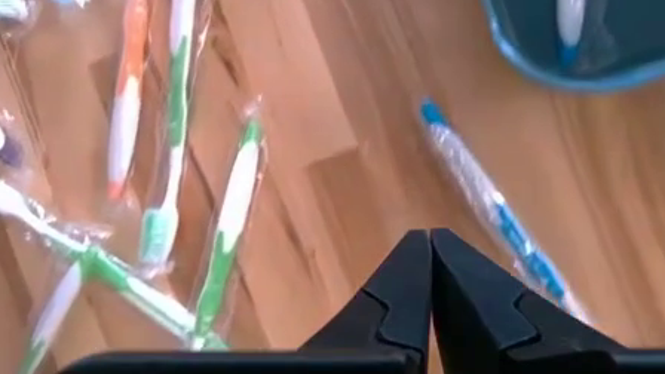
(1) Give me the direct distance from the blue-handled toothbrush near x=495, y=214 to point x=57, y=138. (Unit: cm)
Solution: 24.8 cm.
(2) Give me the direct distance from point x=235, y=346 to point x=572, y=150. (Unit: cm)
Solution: 20.5 cm.
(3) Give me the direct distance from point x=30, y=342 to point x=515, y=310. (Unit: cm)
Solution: 32.4 cm.
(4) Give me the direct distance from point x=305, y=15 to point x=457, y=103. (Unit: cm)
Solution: 9.3 cm.
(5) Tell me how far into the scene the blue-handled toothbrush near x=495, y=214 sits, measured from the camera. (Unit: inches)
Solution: 9.0 in.
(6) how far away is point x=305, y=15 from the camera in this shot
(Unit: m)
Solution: 0.254 m.
